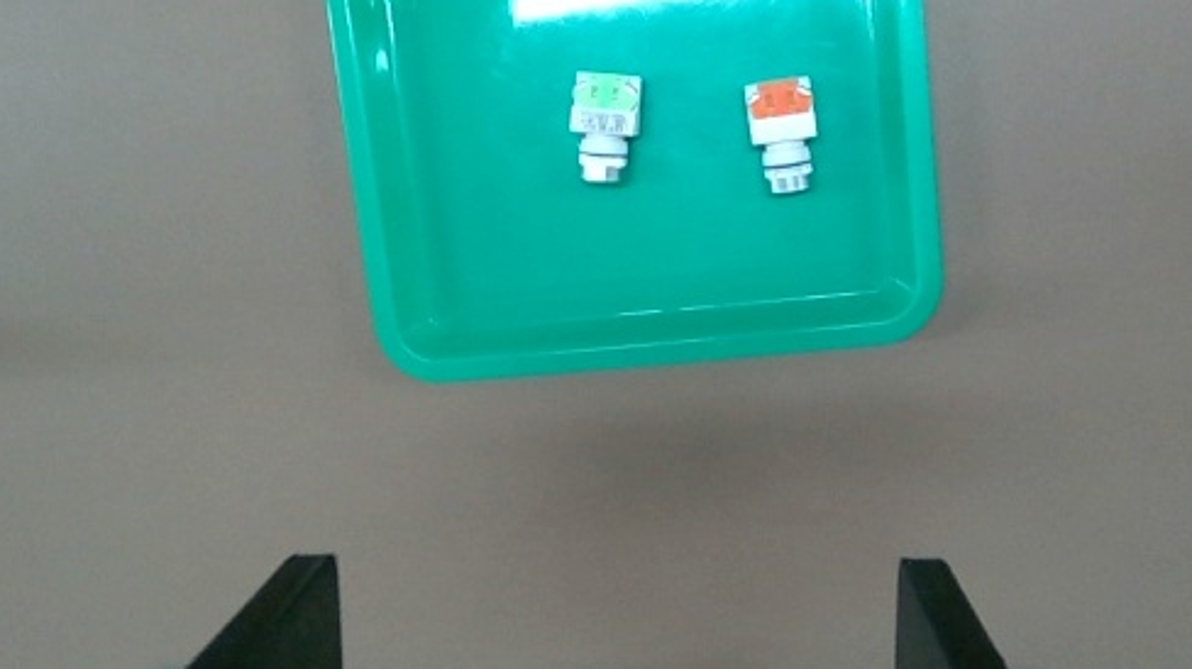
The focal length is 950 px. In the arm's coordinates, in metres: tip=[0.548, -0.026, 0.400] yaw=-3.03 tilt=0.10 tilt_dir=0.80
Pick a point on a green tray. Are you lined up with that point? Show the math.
Green tray: pixel (509, 267)
Spot straight below the gripper: (716, 225)
Error right in the picture ≈ -0.126 m
Error up in the picture ≈ -0.025 m
Picture right, in the arm's axes = (cos(yaw), sin(yaw)) = (cos(-3.03), sin(-3.03)) = (-0.994, -0.111)
Picture up, in the arm's axes = (-sin(yaw), cos(yaw)) = (0.111, -0.994)
Move = error right × picture right + error up × picture up = -0.126 × (-0.994, -0.111) + (-0.025) × (0.111, -0.994) = (0.122, 0.039) m
New position = tip + move = (0.548, -0.026) + (0.122, 0.039) = (0.670, 0.013) m
Length of the move = √(0.122² + 0.039²) = 0.128 m
Lined up (within 0.02 m)? 0.128 ≥ 0.02, so no
